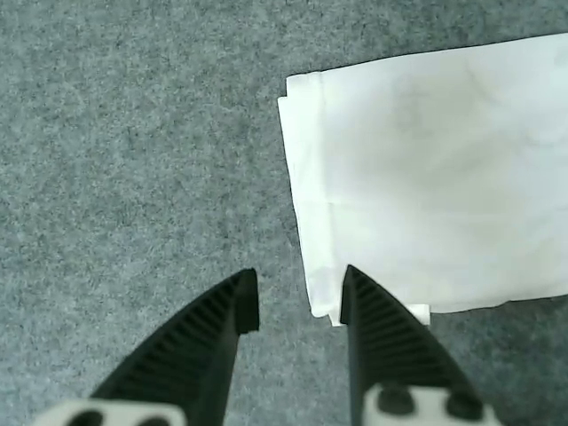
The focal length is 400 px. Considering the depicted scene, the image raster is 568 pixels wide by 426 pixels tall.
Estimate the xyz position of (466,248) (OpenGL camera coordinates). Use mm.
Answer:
(103, -19, -225)

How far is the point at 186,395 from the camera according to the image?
82 mm

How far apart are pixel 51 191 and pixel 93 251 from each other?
0.158 feet

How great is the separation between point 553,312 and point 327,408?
5.40 inches

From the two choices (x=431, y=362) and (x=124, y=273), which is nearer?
(x=431, y=362)

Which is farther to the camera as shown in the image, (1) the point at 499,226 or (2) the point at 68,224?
(2) the point at 68,224

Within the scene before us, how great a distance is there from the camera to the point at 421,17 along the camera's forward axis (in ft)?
0.747

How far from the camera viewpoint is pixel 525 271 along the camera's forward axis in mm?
221

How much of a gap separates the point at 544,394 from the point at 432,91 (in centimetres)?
18.0

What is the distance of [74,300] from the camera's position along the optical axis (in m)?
0.258

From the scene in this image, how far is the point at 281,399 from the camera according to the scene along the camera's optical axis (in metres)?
0.239

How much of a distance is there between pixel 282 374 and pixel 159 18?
0.229 meters

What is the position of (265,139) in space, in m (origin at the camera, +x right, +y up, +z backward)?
(-0.010, 0.045, -0.240)

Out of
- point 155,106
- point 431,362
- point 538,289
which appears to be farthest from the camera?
point 155,106

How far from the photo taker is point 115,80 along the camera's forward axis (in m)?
0.253

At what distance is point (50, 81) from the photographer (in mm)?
258

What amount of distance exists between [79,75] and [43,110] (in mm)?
33

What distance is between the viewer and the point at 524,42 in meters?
0.220

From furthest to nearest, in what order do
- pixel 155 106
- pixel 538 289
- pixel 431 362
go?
pixel 155 106, pixel 538 289, pixel 431 362

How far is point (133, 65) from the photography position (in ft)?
0.823

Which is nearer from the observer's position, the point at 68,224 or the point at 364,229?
the point at 364,229

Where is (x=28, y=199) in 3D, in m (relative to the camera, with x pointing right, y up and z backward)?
(-0.165, 0.010, -0.261)

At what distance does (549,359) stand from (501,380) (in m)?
0.028
